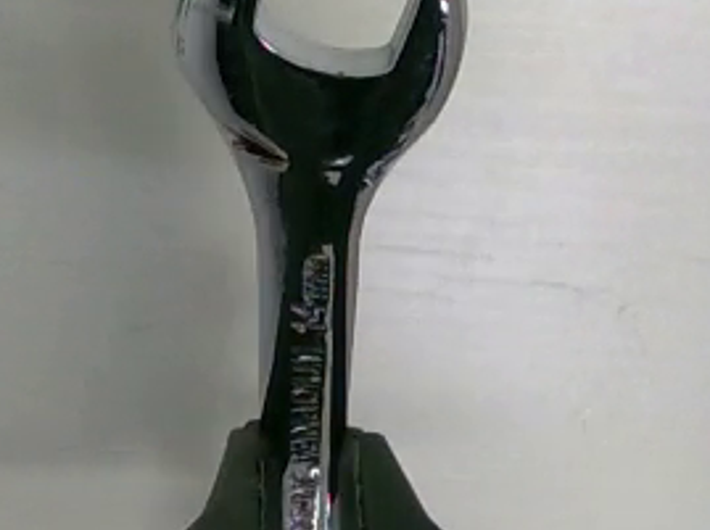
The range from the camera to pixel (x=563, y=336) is 20.9 cm.
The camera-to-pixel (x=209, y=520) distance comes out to 10.5 cm.
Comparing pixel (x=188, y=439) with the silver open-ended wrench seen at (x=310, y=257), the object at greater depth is pixel (x=188, y=439).
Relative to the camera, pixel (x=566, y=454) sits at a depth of 22.2 cm.
